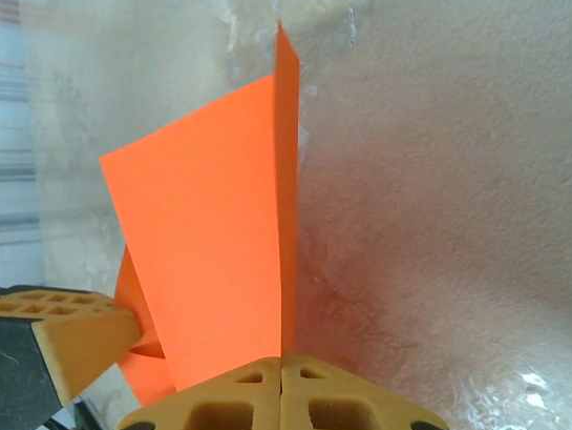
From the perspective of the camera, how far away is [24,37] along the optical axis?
0.53 meters

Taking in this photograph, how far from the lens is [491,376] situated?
112 mm

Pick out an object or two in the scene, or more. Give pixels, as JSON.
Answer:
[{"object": "upright orange sheet", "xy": [210, 248]}]

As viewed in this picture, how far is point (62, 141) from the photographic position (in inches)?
17.27

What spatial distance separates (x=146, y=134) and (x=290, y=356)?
220 mm

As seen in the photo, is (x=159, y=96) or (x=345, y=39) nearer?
(x=345, y=39)

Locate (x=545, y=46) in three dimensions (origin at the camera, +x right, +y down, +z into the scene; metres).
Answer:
(0.060, -0.039, 0.096)

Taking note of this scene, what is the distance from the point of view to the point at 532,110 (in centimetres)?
9.9

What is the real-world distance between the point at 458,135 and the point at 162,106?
186mm

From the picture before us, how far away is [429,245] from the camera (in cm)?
12.3

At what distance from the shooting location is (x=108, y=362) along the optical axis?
0.17 meters

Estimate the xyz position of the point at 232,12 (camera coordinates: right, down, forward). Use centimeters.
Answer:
(-2.4, -9.0, 18.5)

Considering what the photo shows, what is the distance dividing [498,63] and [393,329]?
0.08 meters

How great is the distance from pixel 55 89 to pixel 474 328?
18.53 inches

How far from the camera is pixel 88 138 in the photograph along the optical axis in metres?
0.36

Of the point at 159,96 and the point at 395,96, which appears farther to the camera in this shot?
the point at 159,96

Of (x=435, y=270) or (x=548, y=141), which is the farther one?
(x=435, y=270)

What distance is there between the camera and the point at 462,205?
0.376 feet
